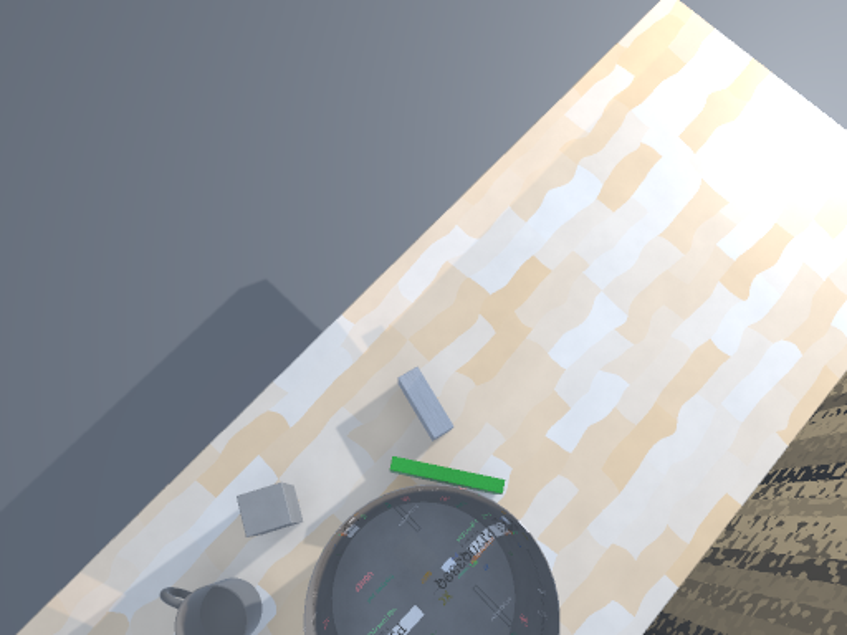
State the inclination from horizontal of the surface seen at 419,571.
~0°.
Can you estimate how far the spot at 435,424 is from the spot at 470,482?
~8.4 centimeters.
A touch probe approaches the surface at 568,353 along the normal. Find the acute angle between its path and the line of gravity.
~0°.
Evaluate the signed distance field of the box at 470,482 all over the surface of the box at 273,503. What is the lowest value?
~12.1 centimeters.
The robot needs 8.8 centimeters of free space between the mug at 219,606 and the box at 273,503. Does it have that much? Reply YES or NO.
NO.
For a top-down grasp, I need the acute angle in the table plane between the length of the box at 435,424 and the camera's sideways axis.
~59°.
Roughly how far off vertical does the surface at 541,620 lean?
~4°.
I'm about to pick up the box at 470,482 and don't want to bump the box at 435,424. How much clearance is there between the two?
~3.3 centimeters.
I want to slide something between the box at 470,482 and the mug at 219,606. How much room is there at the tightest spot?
~21.5 centimeters.
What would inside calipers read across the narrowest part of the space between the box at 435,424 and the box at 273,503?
~18.1 centimeters.
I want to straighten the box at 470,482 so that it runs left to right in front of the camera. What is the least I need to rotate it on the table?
~12°.
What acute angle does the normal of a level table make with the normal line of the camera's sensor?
~15°.
